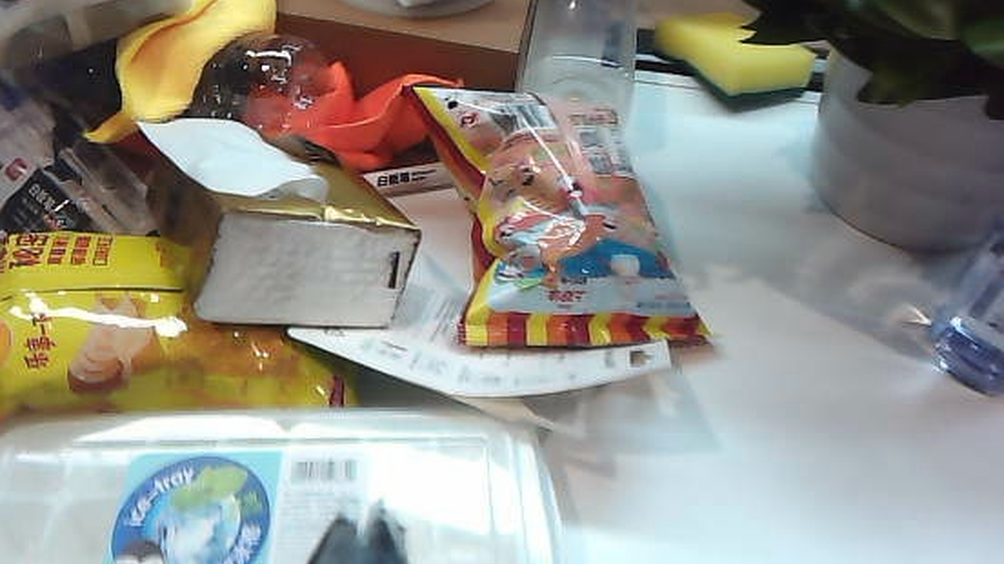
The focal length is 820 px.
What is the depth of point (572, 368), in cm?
40.3
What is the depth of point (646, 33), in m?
0.678
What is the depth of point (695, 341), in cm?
45.4
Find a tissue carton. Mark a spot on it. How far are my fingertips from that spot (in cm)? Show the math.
Where the fingertips would meet: at (355, 534), depth ≈ 9.6 cm
Tissue carton: at (302, 261), depth ≈ 37.5 cm
Forward = object depth − fingertip depth = 37.5 − 9.6 = 27.9 cm
Right of the fingertips ≈ -5.0 cm
Down from the fingertips ≈ -1.5 cm
Distance = √(forward² + right² + down²) = √(27.9² + (-5.0)² + (-1.5)²) = 28.4 cm
